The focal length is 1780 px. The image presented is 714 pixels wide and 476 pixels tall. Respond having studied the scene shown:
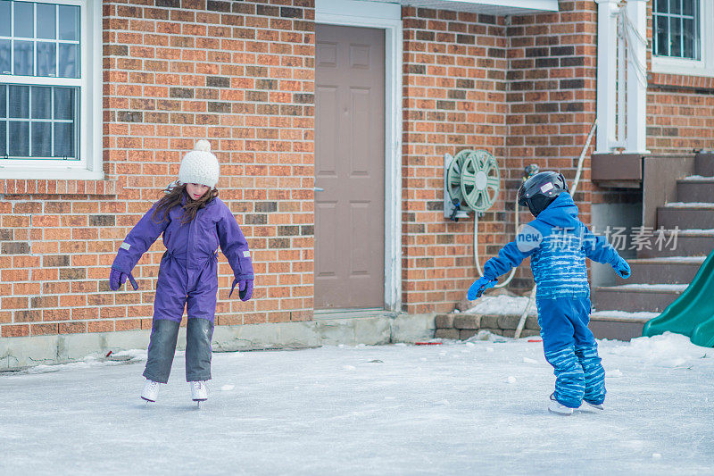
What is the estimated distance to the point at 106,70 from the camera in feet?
46.4

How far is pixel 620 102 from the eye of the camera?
17.1 meters

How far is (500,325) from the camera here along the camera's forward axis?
16485mm

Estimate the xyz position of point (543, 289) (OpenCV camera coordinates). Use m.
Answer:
(1.11, 0.31, 10.61)

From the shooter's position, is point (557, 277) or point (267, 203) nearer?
point (557, 277)

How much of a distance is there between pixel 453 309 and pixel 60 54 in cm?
516

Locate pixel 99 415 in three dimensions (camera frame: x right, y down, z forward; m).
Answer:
(-1.49, 1.03, 10.34)

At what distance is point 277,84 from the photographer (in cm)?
1544

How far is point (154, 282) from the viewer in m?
14.5

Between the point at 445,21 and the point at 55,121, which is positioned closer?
the point at 55,121

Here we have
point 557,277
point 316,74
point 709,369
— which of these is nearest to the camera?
point 557,277

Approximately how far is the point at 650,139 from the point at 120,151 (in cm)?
633

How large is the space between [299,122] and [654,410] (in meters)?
5.79

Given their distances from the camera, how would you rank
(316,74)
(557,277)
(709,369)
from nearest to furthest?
(557,277)
(709,369)
(316,74)

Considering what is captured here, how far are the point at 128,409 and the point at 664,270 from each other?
6.92 meters

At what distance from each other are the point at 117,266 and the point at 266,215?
4717 millimetres

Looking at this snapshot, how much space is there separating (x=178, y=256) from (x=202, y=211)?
0.32 metres

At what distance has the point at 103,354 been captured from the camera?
1407cm

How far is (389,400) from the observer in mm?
11155

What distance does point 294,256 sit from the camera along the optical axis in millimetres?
15637

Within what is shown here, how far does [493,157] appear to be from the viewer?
1737 cm

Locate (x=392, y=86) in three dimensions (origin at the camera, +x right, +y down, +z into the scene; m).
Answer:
(0.33, -1.43, 16.84)
